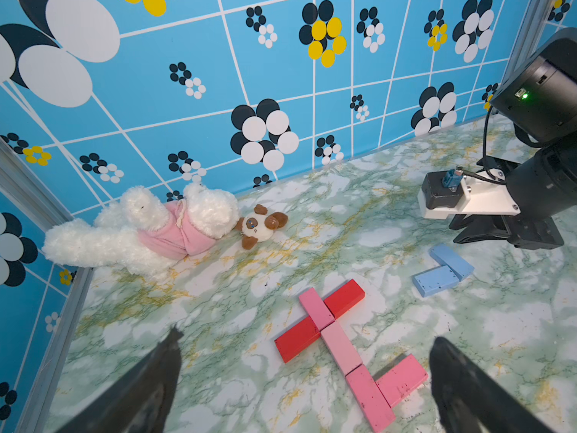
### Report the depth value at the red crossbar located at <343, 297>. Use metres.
0.407 metres.

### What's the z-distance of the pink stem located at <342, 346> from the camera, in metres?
0.353 metres.

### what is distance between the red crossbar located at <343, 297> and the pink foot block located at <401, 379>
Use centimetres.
12.4 centimetres.

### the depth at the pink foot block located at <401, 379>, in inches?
12.6 inches.

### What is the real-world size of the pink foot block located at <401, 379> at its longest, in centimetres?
6.0 centimetres.

